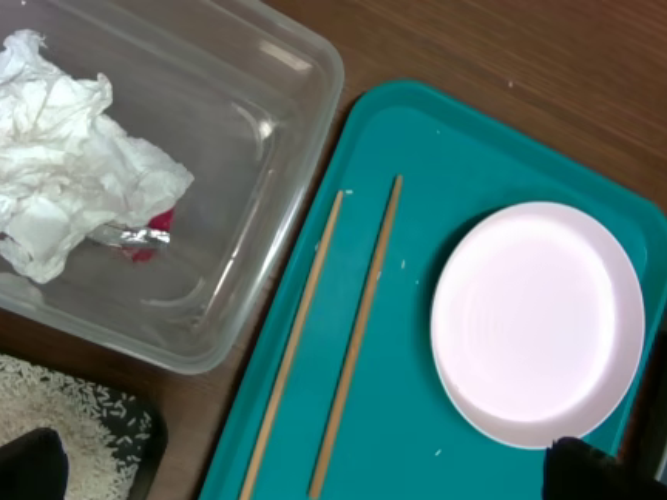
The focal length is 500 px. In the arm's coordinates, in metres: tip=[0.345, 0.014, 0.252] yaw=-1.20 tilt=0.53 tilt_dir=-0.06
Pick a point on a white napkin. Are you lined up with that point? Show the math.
White napkin: at (47, 175)
Going straight down, the gripper lands at: (227, 349)
Gap right in the picture: about -0.096 m
Gap up in the picture: about 0.094 m
Picture right, in the arm's axes = (cos(yaw), sin(yaw)) = (cos(-1.20), sin(-1.20)) = (0.362, -0.932)
Picture up, in the arm's axes = (-sin(yaw), cos(yaw)) = (0.932, 0.362)
Move = gap right * picture right + gap up * picture up = -0.096 * (0.362, -0.932) + 0.094 * (0.932, 0.362) = (0.053, 0.123) m
Goal = tip + move = (0.345, 0.014) + (0.053, 0.123) = (0.398, 0.137) m
Length of the move = sqrt(0.053^2 + 0.123^2) = 0.134 m
Lined up (within 0.02 m)? 0.134 >= 0.02, so no
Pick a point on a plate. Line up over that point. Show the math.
Plate: at (538, 326)
Going straight down, the gripper lands at: (227, 349)
Gap right in the picture: about 0.252 m
Gap up in the picture: about 0.004 m
Picture right, in the arm's axes = (cos(yaw), sin(yaw)) = (cos(-1.20), sin(-1.20)) = (0.362, -0.932)
Picture up, in the arm's axes = (-sin(yaw), cos(yaw)) = (0.932, 0.362)
Move = gap right * picture right + gap up * picture up = 0.252 * (0.362, -0.932) + 0.004 * (0.932, 0.362) = (0.095, -0.233) m
Goal = tip + move = (0.345, 0.014) + (0.095, -0.233) = (0.440, -0.219) m
Length of the move = sqrt(0.095^2 + (-0.233)^2) = 0.252 m
Lined up already (within 0.02 m)? 0.252 >= 0.02, so no
